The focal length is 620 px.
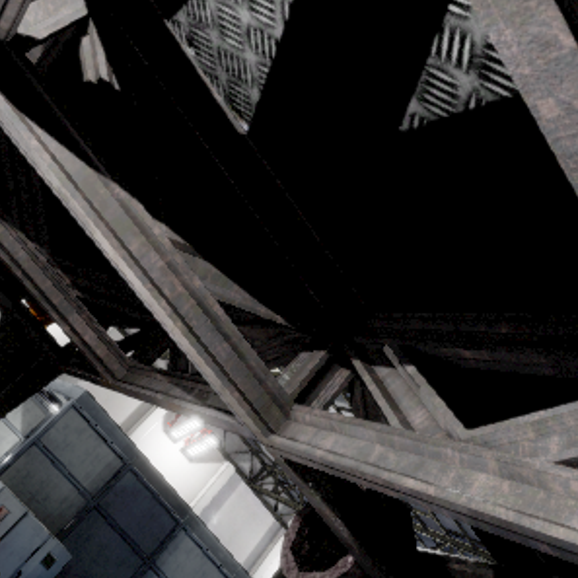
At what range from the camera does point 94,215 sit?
7.83 ft

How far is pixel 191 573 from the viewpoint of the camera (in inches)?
620

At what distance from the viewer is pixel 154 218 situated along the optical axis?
257cm

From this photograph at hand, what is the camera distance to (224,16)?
230 cm

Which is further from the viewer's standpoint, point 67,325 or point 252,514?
point 252,514

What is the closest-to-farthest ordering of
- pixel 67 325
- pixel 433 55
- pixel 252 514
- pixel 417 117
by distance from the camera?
1. pixel 433 55
2. pixel 417 117
3. pixel 67 325
4. pixel 252 514

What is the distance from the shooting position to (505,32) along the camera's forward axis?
2.50 ft

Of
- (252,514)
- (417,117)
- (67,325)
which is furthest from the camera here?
(252,514)

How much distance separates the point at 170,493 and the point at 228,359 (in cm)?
1363

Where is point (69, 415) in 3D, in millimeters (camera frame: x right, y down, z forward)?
(-4817, 2660, 14182)

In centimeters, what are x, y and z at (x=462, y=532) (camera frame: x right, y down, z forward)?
(478, 655, 1831)

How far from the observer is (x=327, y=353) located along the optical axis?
2.98 metres

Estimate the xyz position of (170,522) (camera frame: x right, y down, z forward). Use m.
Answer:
(-2.77, 5.31, 15.46)

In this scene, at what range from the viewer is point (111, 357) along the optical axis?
4539 millimetres

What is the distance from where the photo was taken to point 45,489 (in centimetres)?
1394

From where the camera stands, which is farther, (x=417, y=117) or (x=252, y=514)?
(x=252, y=514)

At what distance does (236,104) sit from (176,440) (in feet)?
79.7

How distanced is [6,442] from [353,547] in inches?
793

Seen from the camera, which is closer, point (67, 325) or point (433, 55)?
point (433, 55)

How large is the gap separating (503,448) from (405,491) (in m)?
0.34

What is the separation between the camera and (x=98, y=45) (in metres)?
2.41

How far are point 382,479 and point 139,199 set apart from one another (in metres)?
1.40

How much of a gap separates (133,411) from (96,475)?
1051 centimetres
